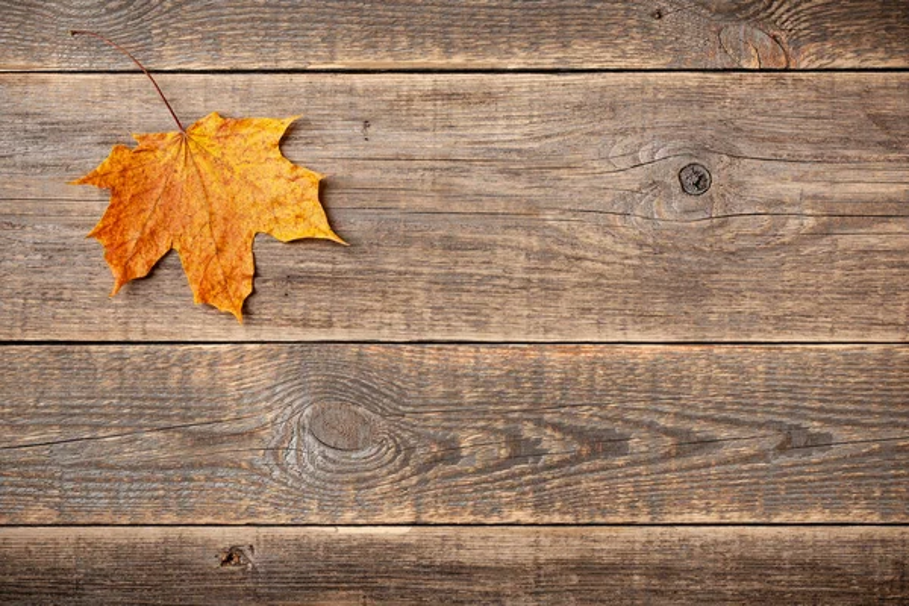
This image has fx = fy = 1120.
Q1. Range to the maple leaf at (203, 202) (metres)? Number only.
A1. 0.506

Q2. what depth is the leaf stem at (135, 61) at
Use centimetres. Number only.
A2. 52.5

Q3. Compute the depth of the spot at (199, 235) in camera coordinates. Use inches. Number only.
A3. 20.0

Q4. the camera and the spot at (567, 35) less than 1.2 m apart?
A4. yes

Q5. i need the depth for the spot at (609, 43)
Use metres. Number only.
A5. 0.529

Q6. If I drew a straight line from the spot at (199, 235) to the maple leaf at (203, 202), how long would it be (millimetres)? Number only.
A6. 15

